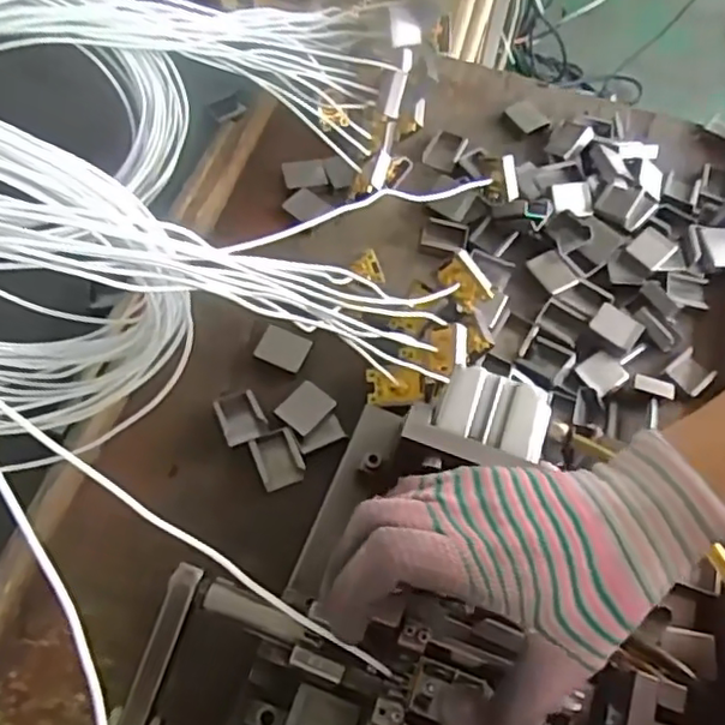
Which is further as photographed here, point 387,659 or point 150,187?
point 150,187

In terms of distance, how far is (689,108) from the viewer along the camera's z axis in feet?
5.66

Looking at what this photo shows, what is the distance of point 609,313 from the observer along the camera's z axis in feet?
1.61

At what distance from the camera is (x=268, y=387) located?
464 millimetres

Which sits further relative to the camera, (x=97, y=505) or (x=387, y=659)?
(x=97, y=505)

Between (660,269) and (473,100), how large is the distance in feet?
0.70

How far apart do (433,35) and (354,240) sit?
15.7 centimetres

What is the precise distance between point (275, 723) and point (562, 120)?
19.65 inches

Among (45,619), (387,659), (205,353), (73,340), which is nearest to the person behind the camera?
(387,659)

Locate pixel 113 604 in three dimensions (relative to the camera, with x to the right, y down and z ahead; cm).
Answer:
(-13.8, 13.4, 39.7)

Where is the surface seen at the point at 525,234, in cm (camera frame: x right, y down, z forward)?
(12.1, -9.5, 53.3)

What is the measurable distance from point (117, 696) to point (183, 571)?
0.318 ft

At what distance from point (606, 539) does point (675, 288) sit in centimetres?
30.5

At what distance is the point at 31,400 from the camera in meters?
0.42

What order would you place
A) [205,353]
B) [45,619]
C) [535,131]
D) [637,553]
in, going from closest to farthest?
[637,553] → [45,619] → [205,353] → [535,131]

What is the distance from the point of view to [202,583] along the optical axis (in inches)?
13.32

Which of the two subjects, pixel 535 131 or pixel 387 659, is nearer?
pixel 387 659

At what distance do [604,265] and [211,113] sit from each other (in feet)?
1.09

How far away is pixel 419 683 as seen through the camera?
0.32 meters

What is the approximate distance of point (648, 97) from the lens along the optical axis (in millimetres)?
1708

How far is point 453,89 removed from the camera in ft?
2.01

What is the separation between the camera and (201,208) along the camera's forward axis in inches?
19.68

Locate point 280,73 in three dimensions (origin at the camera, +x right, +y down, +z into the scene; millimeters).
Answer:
(-57, -202, 499)
